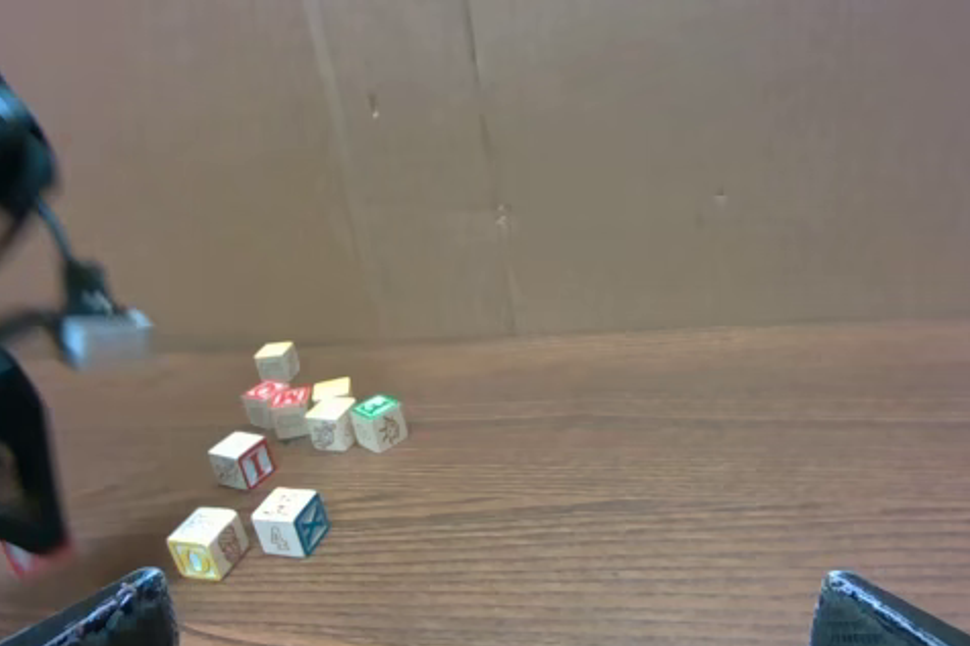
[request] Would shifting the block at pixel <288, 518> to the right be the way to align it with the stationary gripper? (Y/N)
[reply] Y
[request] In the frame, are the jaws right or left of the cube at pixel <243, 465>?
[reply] right
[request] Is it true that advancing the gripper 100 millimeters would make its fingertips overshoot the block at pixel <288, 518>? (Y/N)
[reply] N
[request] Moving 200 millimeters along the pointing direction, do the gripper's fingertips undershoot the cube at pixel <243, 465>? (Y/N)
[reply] Y
